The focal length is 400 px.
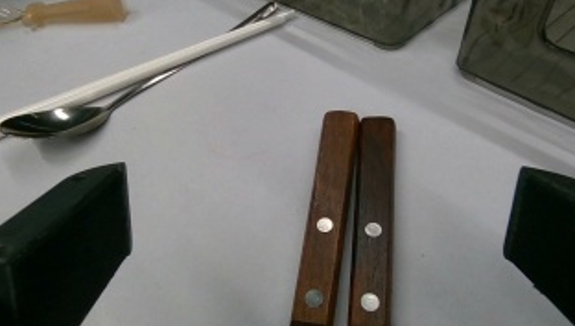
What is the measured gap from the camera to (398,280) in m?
0.14

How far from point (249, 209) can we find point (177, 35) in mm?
156

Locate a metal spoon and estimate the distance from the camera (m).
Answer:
[59,122], 0.203 m

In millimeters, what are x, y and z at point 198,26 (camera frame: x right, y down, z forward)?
(-62, -94, 271)

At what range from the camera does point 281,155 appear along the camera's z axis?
18.5 cm

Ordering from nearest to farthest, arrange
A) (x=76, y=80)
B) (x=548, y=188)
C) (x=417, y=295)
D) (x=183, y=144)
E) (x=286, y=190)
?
(x=548, y=188)
(x=417, y=295)
(x=286, y=190)
(x=183, y=144)
(x=76, y=80)

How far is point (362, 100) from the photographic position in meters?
0.20

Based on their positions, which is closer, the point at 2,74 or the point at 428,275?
the point at 428,275

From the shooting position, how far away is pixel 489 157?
17.2 cm

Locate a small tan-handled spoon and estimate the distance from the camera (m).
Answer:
[59, 11], 0.288 m

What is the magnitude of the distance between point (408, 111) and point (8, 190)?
0.647ft

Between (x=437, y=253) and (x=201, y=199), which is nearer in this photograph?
(x=437, y=253)

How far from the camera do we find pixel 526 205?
0.09m

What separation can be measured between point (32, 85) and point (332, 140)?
20.1cm

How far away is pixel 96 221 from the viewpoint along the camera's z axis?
0.246 feet

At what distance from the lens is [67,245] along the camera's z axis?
6.7cm

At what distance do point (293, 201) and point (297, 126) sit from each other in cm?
4.4

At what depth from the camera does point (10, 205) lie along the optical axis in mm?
183

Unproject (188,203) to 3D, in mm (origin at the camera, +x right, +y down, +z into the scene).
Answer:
(-43, 17, 173)
